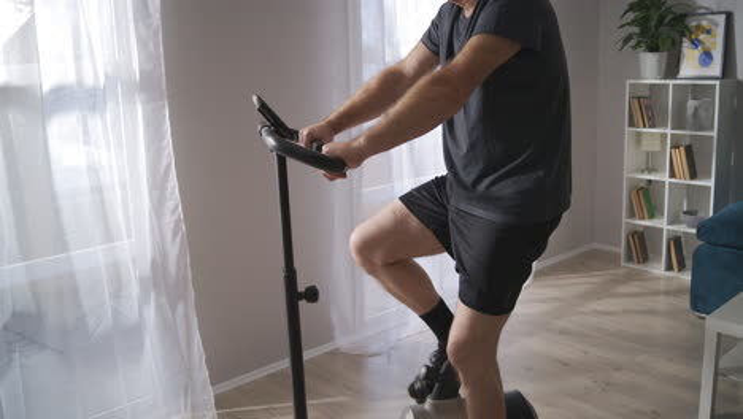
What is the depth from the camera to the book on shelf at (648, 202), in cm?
419.9
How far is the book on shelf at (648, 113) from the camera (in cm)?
405.9
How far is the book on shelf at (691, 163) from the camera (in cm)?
395.1
